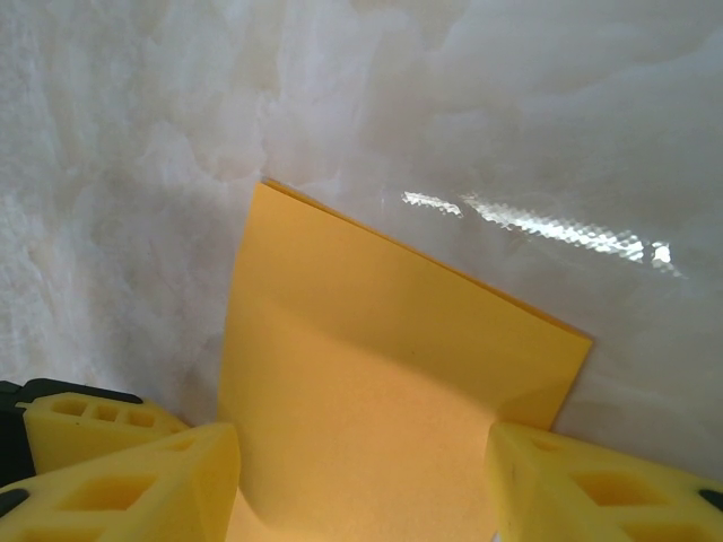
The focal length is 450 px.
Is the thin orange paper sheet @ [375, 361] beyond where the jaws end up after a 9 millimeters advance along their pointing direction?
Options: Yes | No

Yes

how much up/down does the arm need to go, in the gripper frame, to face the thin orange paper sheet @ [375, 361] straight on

up 6 millimeters

